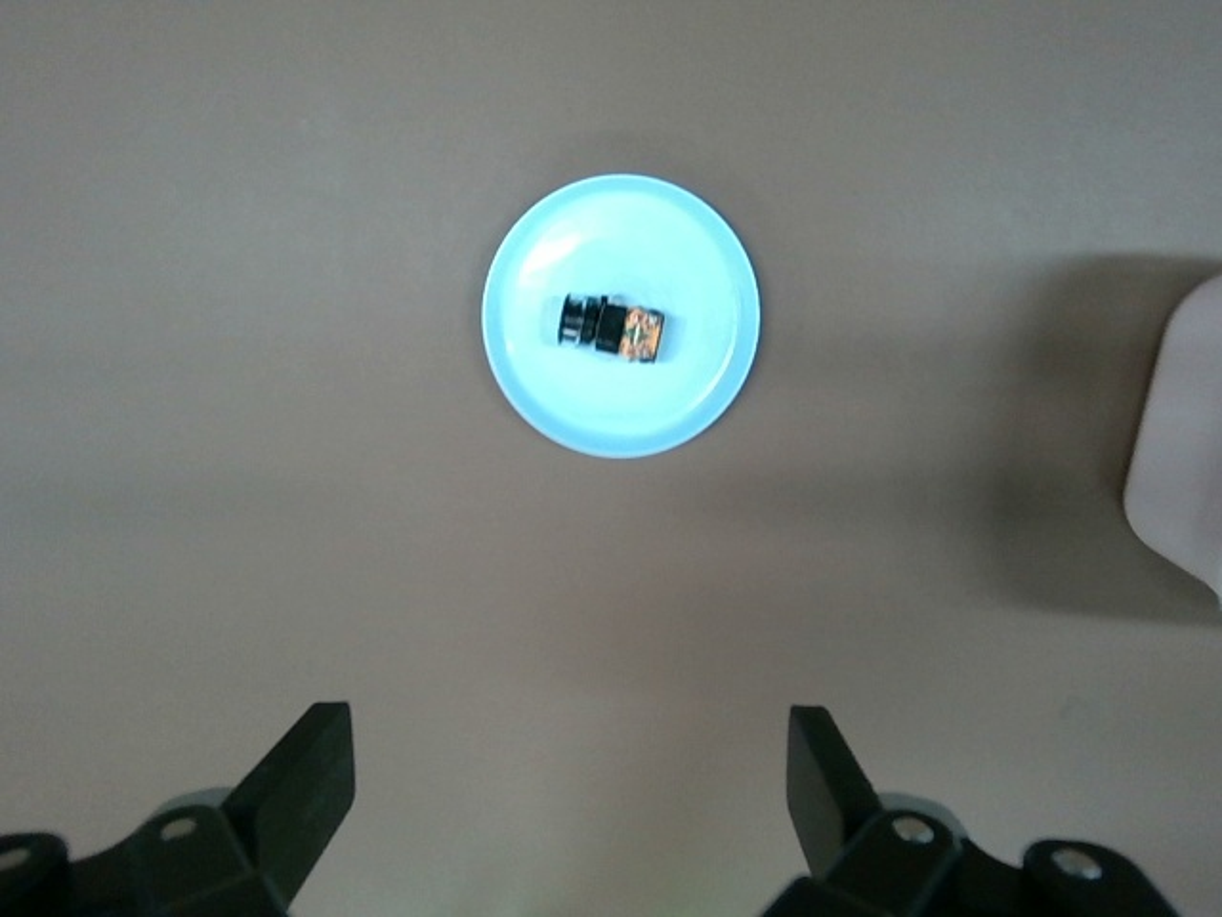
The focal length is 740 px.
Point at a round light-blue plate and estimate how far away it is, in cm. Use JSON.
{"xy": [556, 392], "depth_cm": 52.0}
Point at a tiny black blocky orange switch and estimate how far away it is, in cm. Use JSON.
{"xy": [613, 327], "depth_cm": 48.4}
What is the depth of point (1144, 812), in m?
0.58
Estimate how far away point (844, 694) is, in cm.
57.1
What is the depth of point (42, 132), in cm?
49.9
